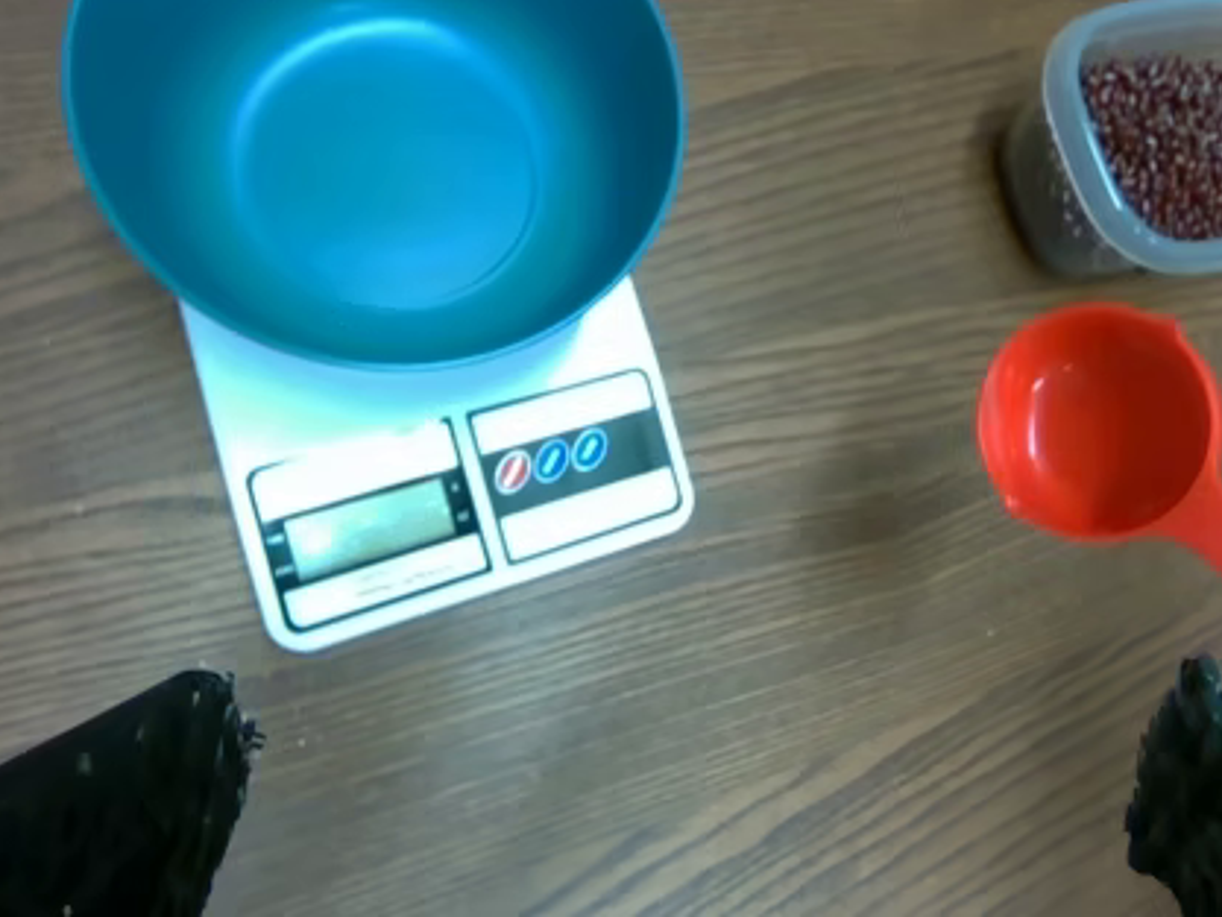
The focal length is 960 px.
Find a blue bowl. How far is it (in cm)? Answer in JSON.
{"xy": [370, 65], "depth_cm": 33.1}
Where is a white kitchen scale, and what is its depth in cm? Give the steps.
Pixel: (429, 487)
Edges: (228, 485), (658, 369)
Size in the image = sqrt((658 - 228)**2 + (485 - 369)**2) = 445 px
True size ~ 15.1 cm
Depth = focal length * true size / size in the image = 960 * 15.1 / 445 = 32.6 cm
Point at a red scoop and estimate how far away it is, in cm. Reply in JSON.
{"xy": [1100, 399], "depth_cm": 27.2}
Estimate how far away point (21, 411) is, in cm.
31.2
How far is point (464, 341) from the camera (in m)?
0.317
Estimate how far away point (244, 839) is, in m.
0.305
